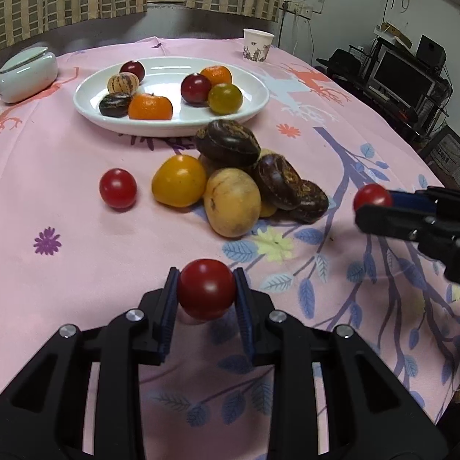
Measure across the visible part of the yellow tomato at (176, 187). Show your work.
Actual size ≈ 4.0 cm
Opposite edges: (169, 206), (190, 155)
Size in the image = √((190 - 169)² + (206 - 155)²) = 55 px
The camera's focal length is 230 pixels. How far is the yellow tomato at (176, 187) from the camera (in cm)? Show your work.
Depth = focal length × actual size / size in the image = 230 × 4.0 / 55 = 16.7 cm
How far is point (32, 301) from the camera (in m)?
0.113
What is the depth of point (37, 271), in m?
0.127
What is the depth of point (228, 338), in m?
0.119
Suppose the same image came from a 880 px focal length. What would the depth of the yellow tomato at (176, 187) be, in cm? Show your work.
Depth = focal length × actual size / size in the image = 880 × 4.0 / 55 = 64.0 cm
